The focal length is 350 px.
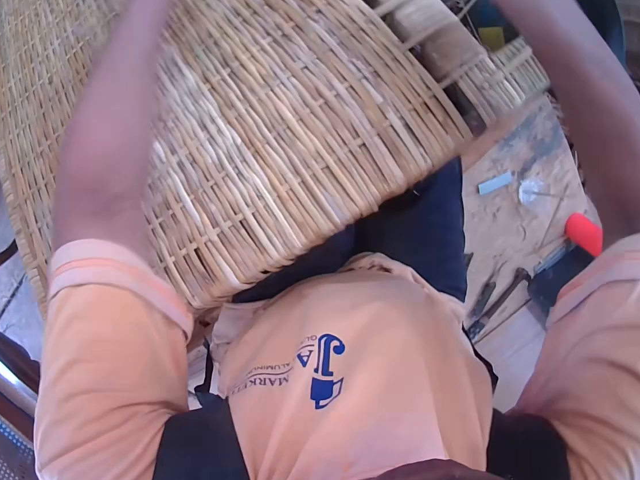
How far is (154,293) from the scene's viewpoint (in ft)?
0.786

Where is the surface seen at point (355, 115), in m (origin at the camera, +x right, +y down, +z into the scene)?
(0.034, -0.108, 0.297)

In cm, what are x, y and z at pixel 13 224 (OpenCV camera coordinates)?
(-37.2, -0.8, 31.3)

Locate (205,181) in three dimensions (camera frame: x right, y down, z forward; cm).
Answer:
(-10.8, -5.5, 31.9)

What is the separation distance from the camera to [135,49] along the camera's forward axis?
0.758 feet

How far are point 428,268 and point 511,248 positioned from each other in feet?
0.963

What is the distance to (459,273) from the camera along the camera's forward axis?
47.5cm

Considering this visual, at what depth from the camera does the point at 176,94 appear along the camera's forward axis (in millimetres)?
318

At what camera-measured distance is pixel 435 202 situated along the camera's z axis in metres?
0.446

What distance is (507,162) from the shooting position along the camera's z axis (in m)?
0.542

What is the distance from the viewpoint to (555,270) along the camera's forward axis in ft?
2.226

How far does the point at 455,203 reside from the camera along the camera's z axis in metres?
0.461

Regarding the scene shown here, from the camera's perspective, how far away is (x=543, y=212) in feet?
1.955

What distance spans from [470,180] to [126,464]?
588mm
